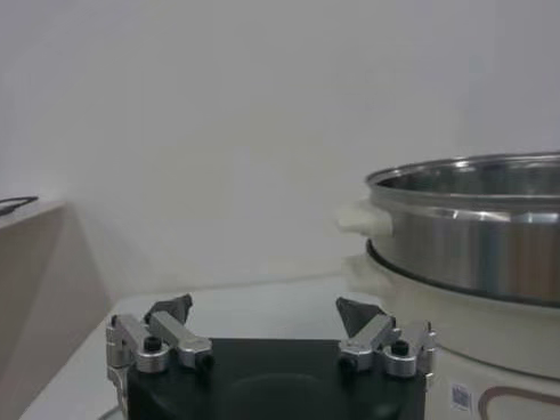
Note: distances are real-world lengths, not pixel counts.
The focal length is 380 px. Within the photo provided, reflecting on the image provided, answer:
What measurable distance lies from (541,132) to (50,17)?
0.872 m

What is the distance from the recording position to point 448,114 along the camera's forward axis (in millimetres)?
670

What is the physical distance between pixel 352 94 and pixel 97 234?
0.540 meters

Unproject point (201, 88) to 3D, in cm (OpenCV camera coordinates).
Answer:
(-14.0, -21.4, 65.5)

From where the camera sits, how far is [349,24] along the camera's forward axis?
2.111 feet

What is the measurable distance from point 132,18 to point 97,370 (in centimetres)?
56.9

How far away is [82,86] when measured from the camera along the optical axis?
2.133 feet

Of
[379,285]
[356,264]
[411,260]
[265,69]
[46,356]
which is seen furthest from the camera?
[46,356]

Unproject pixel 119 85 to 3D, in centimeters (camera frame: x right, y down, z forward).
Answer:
(-28.9, -22.4, 65.1)

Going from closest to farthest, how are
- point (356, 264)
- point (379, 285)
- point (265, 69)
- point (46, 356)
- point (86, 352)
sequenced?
1. point (379, 285)
2. point (356, 264)
3. point (86, 352)
4. point (265, 69)
5. point (46, 356)

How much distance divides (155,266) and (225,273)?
5.36 inches

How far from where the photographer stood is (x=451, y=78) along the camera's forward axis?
66.1 cm

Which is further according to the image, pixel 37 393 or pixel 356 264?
pixel 37 393

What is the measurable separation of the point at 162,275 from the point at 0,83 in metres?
0.463

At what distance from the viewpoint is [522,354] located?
27.0 cm

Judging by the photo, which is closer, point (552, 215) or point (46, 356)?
point (552, 215)

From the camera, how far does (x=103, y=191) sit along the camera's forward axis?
684 mm

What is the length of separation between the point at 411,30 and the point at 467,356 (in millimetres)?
547

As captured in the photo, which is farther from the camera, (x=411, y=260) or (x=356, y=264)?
(x=356, y=264)

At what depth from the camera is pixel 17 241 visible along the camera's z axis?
69.7 cm

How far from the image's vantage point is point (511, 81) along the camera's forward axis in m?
0.661

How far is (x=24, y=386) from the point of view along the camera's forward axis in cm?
75.6

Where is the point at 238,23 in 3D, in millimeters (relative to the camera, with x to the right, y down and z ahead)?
(-71, -319, 638)
